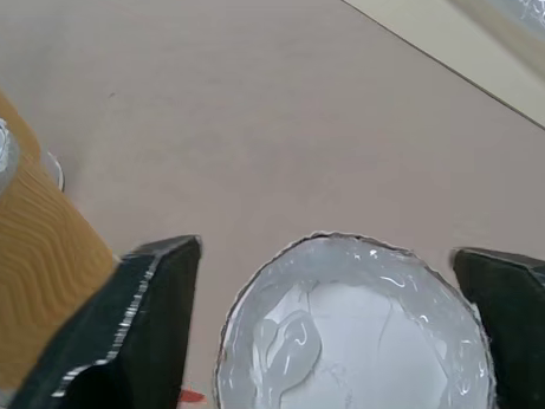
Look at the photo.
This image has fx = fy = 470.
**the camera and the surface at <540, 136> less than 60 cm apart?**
Yep

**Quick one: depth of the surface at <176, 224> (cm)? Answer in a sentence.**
The surface at <176, 224> appears at a camera distance of 20.8 cm.

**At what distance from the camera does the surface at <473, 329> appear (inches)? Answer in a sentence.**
The distance between the lens and the surface at <473, 329> is 3.3 in.

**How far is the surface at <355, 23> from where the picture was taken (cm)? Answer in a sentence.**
Relative to the camera, the surface at <355, 23> sits at a depth of 30.9 cm.

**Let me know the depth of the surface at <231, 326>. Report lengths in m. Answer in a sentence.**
The distance from the camera to the surface at <231, 326> is 0.091 m.

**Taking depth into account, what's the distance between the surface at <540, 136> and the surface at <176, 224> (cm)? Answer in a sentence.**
As the crow flies, the surface at <540, 136> to the surface at <176, 224> is 18.3 cm.

